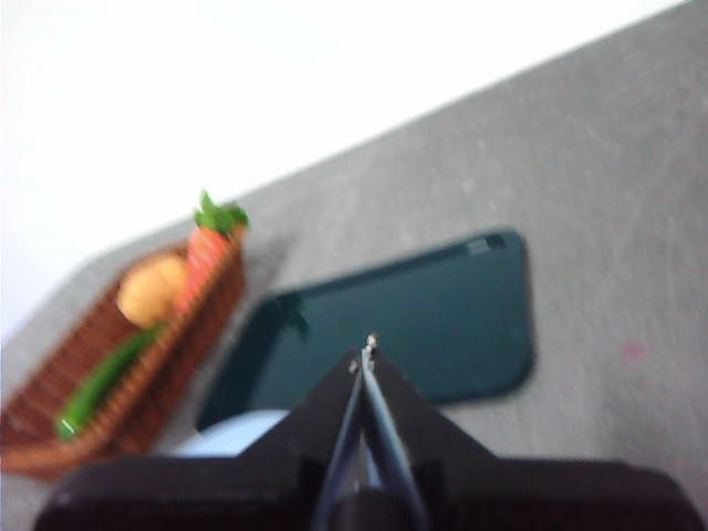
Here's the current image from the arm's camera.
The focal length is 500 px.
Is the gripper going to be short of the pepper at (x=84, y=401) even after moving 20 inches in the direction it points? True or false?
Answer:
False.
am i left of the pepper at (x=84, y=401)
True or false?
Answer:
False.
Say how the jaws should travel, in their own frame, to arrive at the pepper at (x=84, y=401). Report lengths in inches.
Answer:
Left by 9.8 inches / down by 8.0 inches / forward by 10.6 inches.
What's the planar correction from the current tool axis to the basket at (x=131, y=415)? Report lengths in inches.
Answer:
Left by 7.0 inches / down by 7.0 inches.
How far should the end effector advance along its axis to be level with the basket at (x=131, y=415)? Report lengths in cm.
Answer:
21.4 centimeters.
